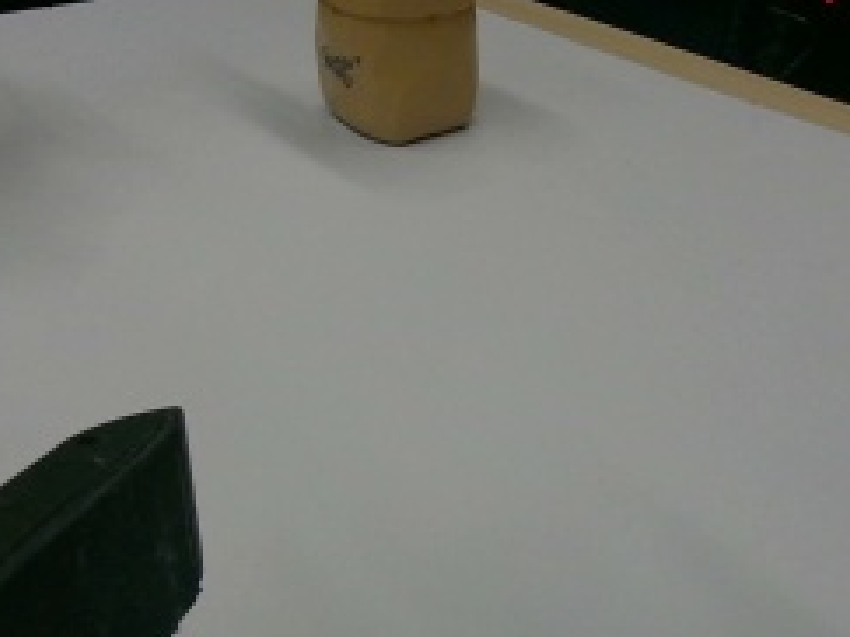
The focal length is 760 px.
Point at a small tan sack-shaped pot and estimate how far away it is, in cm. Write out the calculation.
Position in the image: (393, 33)
Edges: (319, 57), (473, 51)
Size in the image = sqrt((473 - 319)^2 + (57 - 51)^2) = 154 px
True size ≈ 7.4 cm
Depth = focal length * true size / size in the image = 760 * 7.4 / 154 = 36.5 cm
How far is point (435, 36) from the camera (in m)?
0.339
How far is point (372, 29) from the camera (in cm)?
33.3
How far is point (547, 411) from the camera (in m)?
0.227
